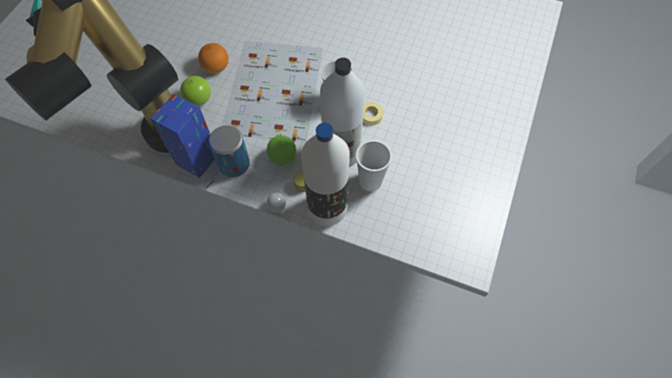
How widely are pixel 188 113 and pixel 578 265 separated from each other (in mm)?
1595

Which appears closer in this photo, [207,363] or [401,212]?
[401,212]

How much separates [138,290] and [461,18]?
4.788 feet

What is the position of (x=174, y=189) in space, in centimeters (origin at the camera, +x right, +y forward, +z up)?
(-66.2, 210.8, -0.3)

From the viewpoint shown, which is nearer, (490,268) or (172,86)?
(490,268)

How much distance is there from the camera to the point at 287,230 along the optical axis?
2.025m

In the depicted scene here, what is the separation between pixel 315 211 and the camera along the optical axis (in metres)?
1.075

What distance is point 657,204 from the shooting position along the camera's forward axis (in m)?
2.075

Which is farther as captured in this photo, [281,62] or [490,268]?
[281,62]

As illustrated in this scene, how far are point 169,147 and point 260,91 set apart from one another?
11.45 inches

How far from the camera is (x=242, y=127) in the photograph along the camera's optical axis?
124.1 centimetres

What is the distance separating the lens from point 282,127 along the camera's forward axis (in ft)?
4.071

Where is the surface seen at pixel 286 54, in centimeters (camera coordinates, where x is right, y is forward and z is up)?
(-13.0, 134.5, 35.2)

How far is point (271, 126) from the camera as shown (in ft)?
4.075

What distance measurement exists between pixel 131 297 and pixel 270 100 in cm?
106.4

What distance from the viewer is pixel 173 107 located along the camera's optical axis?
1.040 meters

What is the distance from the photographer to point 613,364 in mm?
1796

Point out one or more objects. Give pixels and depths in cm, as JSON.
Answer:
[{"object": "bottle", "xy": [326, 176], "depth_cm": 92.0}, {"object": "can", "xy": [229, 150], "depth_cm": 108.3}]
